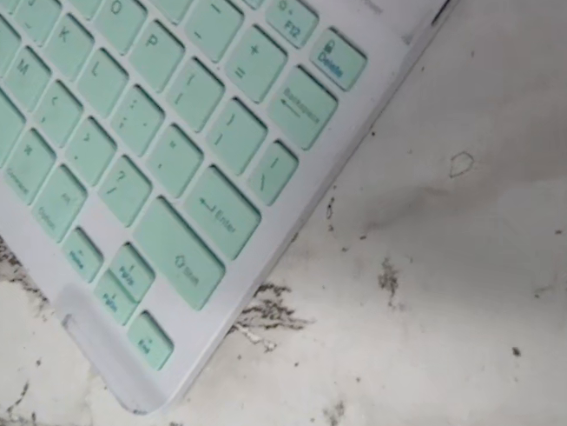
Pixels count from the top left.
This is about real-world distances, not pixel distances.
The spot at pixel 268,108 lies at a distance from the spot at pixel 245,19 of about 1.0 inches.
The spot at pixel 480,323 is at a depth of 5.3 inches.
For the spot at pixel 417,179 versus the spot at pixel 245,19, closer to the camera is the spot at pixel 417,179.
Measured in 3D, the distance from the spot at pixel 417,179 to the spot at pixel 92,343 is 4.6 inches.
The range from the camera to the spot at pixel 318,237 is 6.2 inches.
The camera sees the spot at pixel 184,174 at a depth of 7.0 inches.
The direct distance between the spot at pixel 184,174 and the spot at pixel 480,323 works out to 3.7 inches.
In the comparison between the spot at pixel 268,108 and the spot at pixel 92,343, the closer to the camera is the spot at pixel 268,108.
